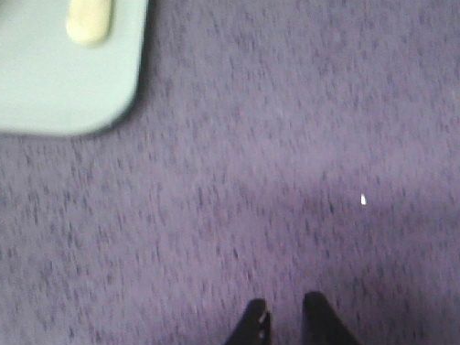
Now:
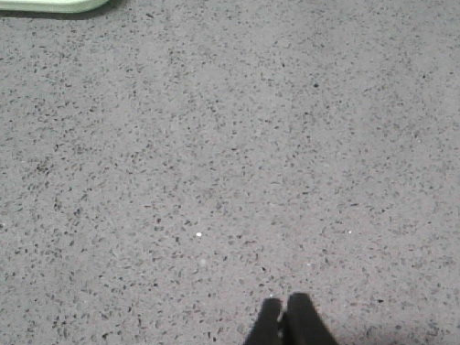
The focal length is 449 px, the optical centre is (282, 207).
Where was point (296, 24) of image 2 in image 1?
[347, 146]
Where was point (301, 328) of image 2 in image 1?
on the gripper
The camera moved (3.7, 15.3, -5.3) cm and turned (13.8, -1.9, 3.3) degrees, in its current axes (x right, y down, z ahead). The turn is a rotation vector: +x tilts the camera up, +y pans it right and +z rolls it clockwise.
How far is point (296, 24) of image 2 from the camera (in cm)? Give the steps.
In image 1: (347, 146)
Lens distortion: small
With the camera's turn undone = (347, 146) rotated by (-13.8, 1.9, -3.3) degrees = (362, 251)
Shift in y = 251 - 24 = 227 px
Pixels from centre = 251 - 207 = 44 px
Depth = (focal length * move down - pixels from centre * move ahead) / shift = (449 * 15.3 - 44 * (-5.3)) / 227 = (6869.7 - (-233.2)) / 227 = 7102.9 / 227 = 31.3 cm
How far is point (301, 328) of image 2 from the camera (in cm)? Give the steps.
In image 1: it moves with the camera, so can't triangulate
Depth by eye: about 9.4 cm
